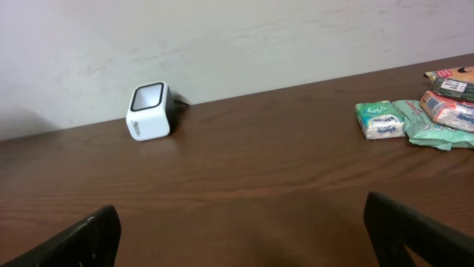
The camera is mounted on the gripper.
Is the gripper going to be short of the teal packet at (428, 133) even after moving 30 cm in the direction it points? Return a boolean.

False

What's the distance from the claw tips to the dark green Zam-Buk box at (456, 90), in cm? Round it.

About 39 cm

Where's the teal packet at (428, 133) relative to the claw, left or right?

Right

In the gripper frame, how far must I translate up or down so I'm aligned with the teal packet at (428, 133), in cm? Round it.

Down by 6 cm

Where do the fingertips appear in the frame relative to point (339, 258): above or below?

Above

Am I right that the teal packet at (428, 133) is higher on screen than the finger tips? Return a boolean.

True

